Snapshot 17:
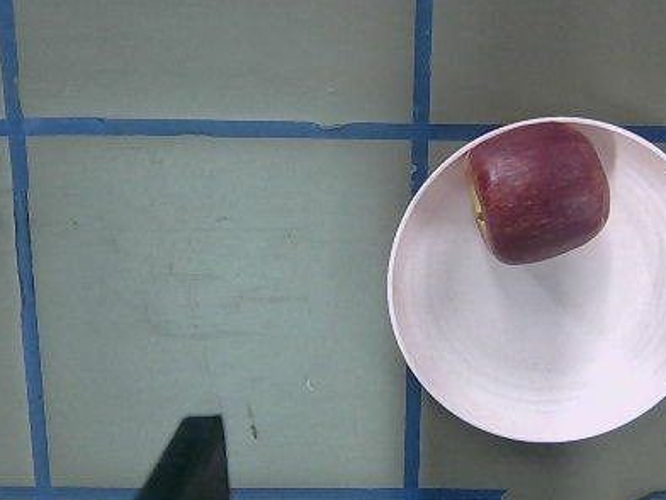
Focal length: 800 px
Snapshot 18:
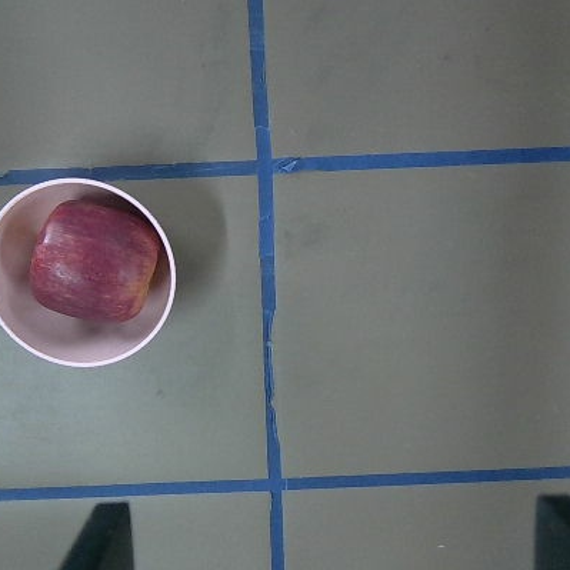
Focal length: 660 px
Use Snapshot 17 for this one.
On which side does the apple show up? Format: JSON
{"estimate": "right"}
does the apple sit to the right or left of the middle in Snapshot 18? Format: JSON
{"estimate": "left"}
